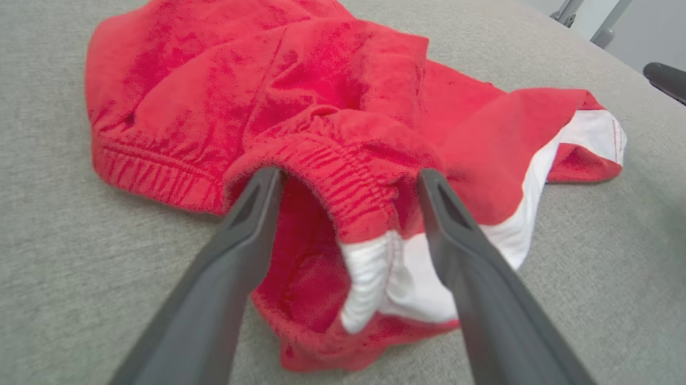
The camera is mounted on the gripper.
- Compare the depth of the elastic waistband @ x=331, y=171 and the surface at x=470, y=189; which is closer to the camera?
- the elastic waistband @ x=331, y=171
- Checking: how far is the surface at x=162, y=0 from my camera right now in centimetres? Roughly is fine. Say it as you would aloud.
- sixteen centimetres
- Depth of the surface at x=646, y=248 from the viewer in centimetres? Roughly is fine. Say it as you would aloud.
- twenty-three centimetres
- Out of the surface at x=591, y=87 and the surface at x=169, y=219, which is closer in?
- the surface at x=169, y=219
- Please tell me the depth of the surface at x=429, y=35 as seen from the camera. (in centimetres) Roughly is fine. Say it as you would aloud.
- thirty-three centimetres
- What's the z-distance of the surface at x=158, y=50 from the camera in centimetres? Roughly is fine. Say it as you would aloud.
- sixteen centimetres
